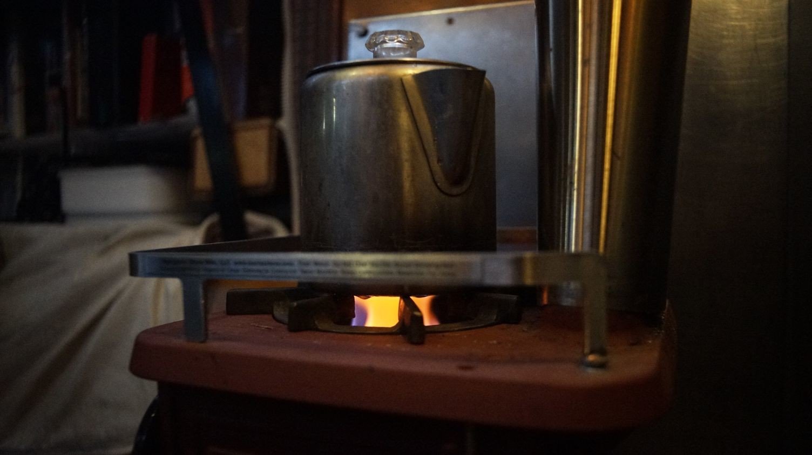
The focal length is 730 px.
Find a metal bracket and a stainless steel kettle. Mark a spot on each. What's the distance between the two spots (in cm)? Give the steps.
Metal bracket: pixel (380, 273), depth ≈ 44.4 cm
Stainless steel kettle: pixel (398, 153), depth ≈ 52.5 cm
Offset across the image ≈ 8.2 cm
Depth offset = 52.5 − 44.4 = 8.1 cm
Distance = √(offset across the image² + depth offset²) = √(8.2² + 8.1²) = 11.5 cm
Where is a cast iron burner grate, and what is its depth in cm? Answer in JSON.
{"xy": [343, 312], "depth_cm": 57.2}
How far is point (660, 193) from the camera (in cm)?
56.9
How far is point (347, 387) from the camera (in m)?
0.45
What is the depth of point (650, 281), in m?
0.56
